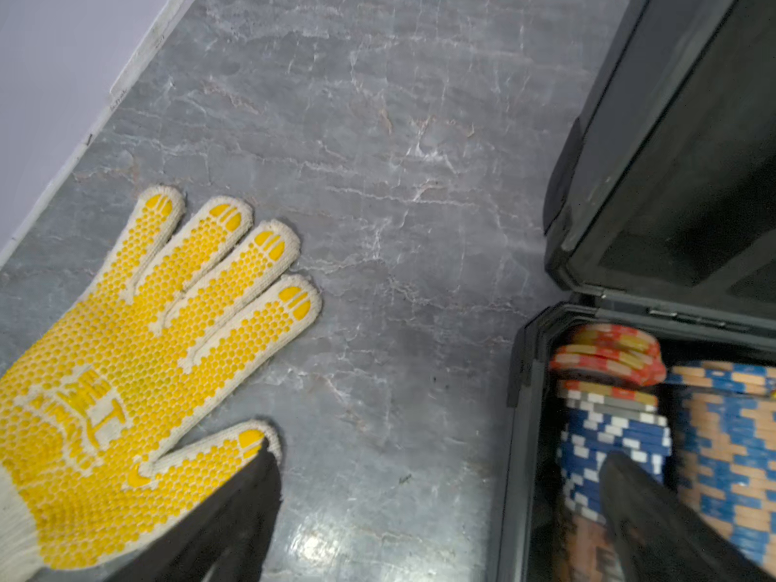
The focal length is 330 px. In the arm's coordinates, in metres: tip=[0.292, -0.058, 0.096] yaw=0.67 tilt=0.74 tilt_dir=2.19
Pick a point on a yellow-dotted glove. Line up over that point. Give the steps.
Yellow-dotted glove: pixel (77, 483)
Where the gripper would land: (423, 431)
Gap right in the picture: about -0.177 m
Gap up in the picture: about -0.023 m
Picture right, in the arm's axes = (cos(yaw), sin(yaw)) = (cos(0.67), sin(0.67)) = (0.784, 0.621)
Picture up, in the arm's axes = (-sin(yaw), cos(yaw)) = (-0.621, 0.784)
Move = gap right * picture right + gap up * picture up = -0.177 * (0.784, 0.621) + (-0.023) * (-0.621, 0.784) = (-0.124, -0.128) m
Goal = tip + move = (0.292, -0.058) + (-0.124, -0.128) = (0.168, -0.186) m
Length of the move = sqrt((-0.124)^2 + (-0.128)^2) = 0.178 m
Already lined up (within 0.02 m)? 0.178 >= 0.02, so no
